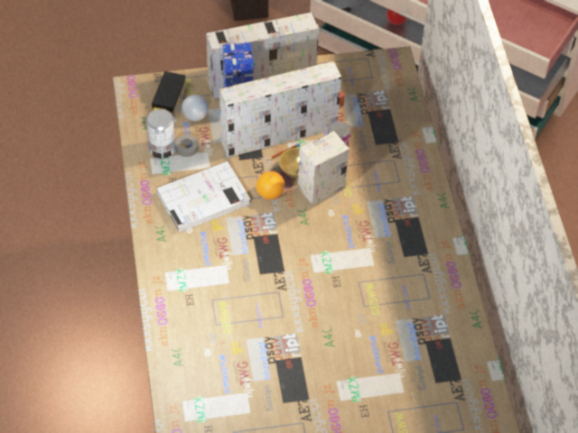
- Checking: how far is the box seen at <267, 48> from my camera right now? I need it in metres. Format: JSON
- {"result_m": 3.65}
- What's the distance from my viewpoint to the book seen at <203, 196>? I need it in metres. Format: JSON
- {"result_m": 3.54}
- Is the can seen at <161, 133> less than 1.6 metres from the camera? Format: JSON
- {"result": false}
- From the camera, how far is the surface at <173, 189>? I need it in metres. Format: JSON
- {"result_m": 3.55}
- Depth to the surface at <282, 186>, please. I need it in metres. Format: JSON
- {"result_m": 3.53}
- How far is the can seen at <161, 133> to the box seen at <267, 48>? I need it in metres. Format: JSON
- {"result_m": 0.36}
- Which one is deeper in the image, the surface at <498, 376> or the surface at <559, 4>? Format: JSON
- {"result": "surface at <559, 4>"}
